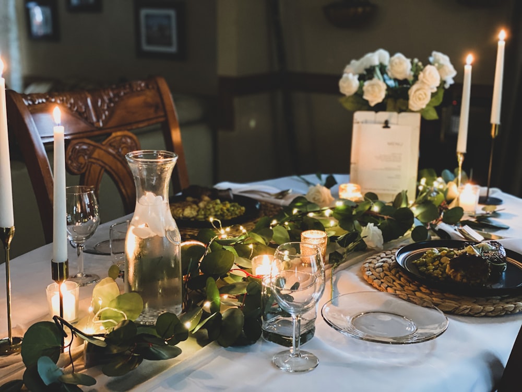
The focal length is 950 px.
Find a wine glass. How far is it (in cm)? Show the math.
Location: (297, 296)
Endpoints: (294, 370), (298, 242)
Span in the image = sqrt((298 - 294)^2 + (370 - 242)^2) = 128 px
Physical span ≈ 18.2 cm
Distance from the camera = focal length * physical span / span in the image = 950 * 18.2 / 128 = 135.1 cm
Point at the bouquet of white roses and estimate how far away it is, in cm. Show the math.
Location: (396, 82)
Endpoints: (339, 84), (452, 81)
Span in the image = sqrt((452 - 339)^2 + (84 - 81)^2) = 113 px
Physical span ≈ 25.9 cm
Distance from the camera = focal length * physical span / span in the image = 950 * 25.9 / 113 = 217.7 cm
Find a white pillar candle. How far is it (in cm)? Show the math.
Location: (59, 194)
Endpoints: (57, 107), (59, 261)
Span in the image = sqrt((59 - 57)^2 + (261 - 107)^2) = 154 px
Physical span ≈ 21.6 cm
Distance from the camera = focal length * physical span / span in the image = 950 * 21.6 / 154 = 133.2 cm
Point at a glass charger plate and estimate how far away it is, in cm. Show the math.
Location: (383, 318)
Endpoints: (321, 310), (447, 325)
Span in the image = sqrt((447 - 321)^2 + (325 - 310)^2) = 127 px
Physical span ≈ 19.8 cm
Distance from the camera = focal length * physical span / span in the image = 950 * 19.8 / 127 = 148.1 cm
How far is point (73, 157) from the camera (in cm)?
213.9
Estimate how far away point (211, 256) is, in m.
1.509
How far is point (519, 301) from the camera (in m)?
1.523
